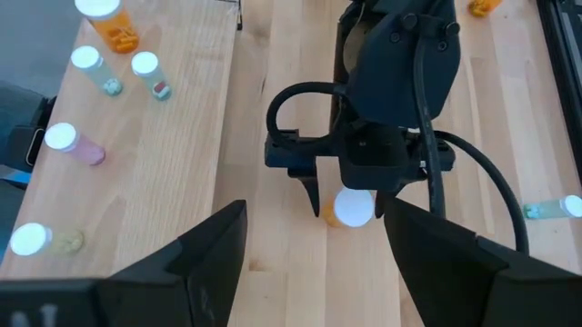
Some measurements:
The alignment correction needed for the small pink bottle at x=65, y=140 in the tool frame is 221 mm to the left and 21 mm down.
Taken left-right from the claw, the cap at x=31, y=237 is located 228 mm to the left.
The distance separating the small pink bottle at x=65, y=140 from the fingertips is 275 mm.
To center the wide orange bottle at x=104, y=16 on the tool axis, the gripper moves 212 mm to the left and 91 mm up.
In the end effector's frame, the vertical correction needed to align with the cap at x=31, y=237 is 89 mm down.
